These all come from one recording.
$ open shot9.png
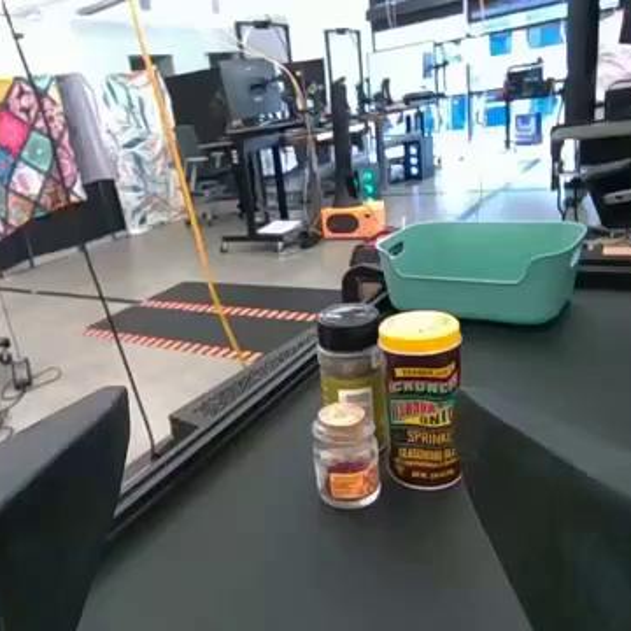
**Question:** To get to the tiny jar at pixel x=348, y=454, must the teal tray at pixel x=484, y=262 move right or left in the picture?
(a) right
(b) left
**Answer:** b

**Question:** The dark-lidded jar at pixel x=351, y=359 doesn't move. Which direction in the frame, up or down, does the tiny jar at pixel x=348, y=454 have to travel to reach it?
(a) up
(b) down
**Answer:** a

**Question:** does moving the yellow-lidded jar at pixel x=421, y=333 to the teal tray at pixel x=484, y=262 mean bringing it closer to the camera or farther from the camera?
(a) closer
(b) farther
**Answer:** b

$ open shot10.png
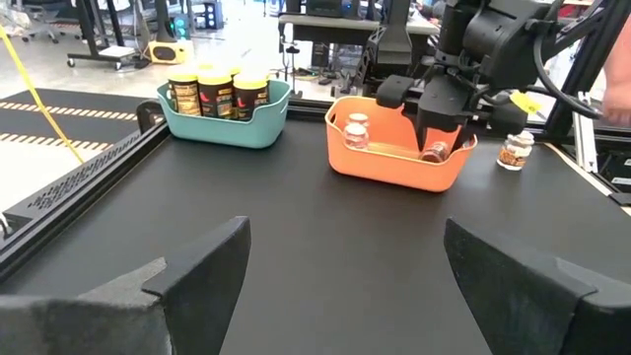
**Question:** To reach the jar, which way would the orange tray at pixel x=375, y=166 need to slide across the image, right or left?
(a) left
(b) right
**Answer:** b

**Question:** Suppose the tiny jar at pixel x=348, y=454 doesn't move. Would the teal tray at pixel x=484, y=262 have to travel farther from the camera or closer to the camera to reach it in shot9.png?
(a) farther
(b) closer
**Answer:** b

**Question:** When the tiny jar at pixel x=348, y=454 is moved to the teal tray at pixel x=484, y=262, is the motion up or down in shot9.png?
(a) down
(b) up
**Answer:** b

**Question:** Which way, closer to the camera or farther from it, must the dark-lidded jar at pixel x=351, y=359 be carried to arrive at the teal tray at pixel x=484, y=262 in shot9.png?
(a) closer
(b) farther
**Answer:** b

